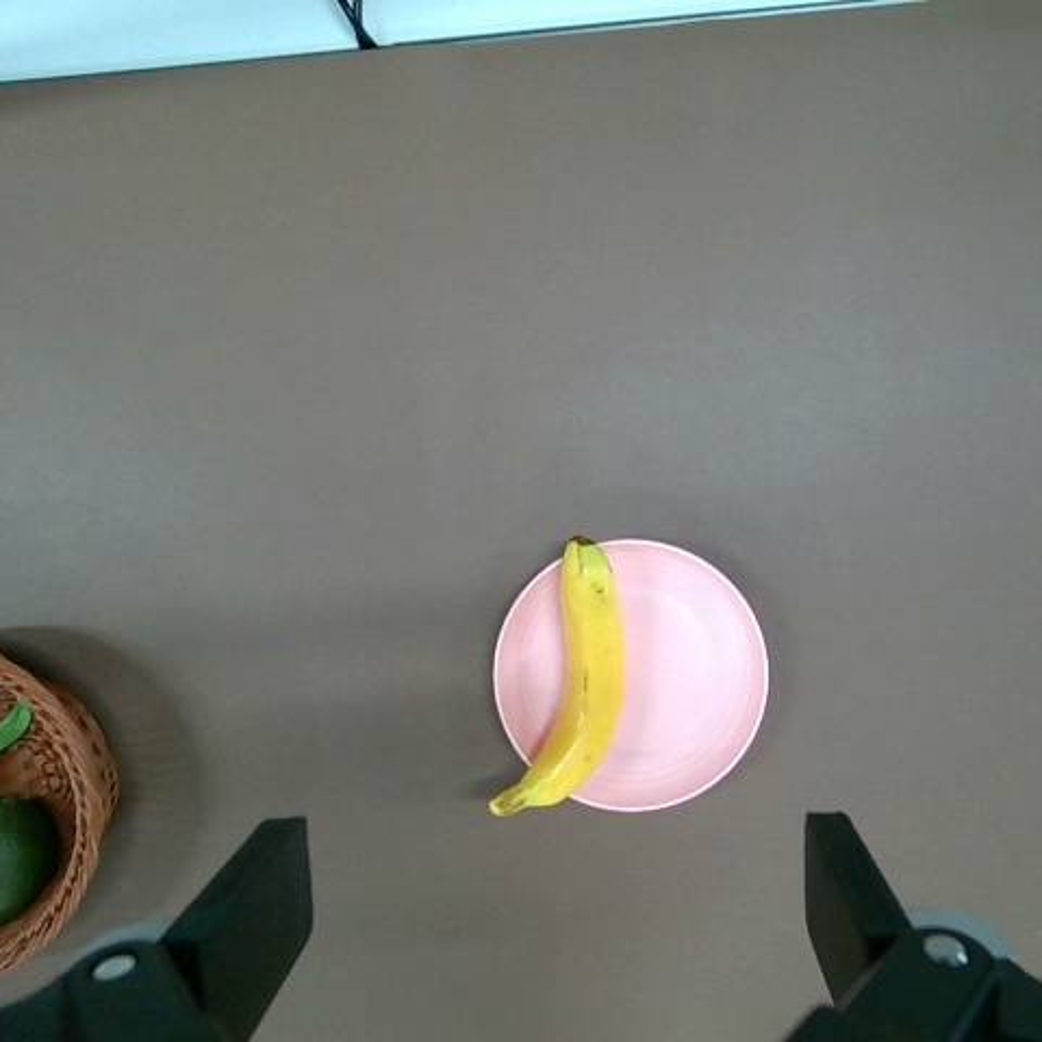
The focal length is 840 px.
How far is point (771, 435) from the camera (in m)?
0.614
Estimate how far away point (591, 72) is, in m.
0.604
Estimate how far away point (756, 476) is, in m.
0.616
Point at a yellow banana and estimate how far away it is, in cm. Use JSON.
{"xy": [595, 650], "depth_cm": 58.7}
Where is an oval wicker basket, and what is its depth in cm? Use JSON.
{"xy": [59, 765], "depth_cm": 62.1}
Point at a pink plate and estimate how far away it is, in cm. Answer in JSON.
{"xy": [697, 652], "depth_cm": 61.5}
